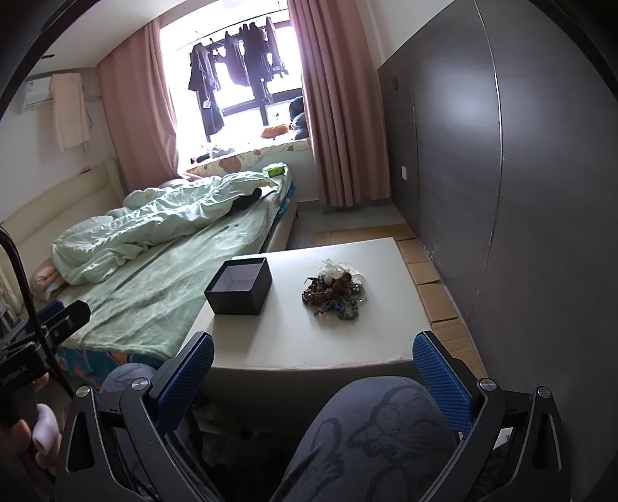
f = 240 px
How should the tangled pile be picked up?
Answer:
Gently, gripping the whole bunch together
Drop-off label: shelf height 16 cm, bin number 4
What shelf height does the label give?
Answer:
16 cm
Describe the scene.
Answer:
This is a bedroom with an unmade bed by a bright window, where clothes hang in front of the glass. A pale table in the middle holds an open container and a small pile of tangled items. Dark panels line the right side, and the gripper's jaws show at the bottom.
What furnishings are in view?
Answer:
Bed, table, curtains, dark wall panels
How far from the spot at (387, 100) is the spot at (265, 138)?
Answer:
1.40 meters
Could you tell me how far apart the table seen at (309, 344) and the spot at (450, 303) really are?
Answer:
0.81 meters
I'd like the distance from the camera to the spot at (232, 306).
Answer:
0.42 meters
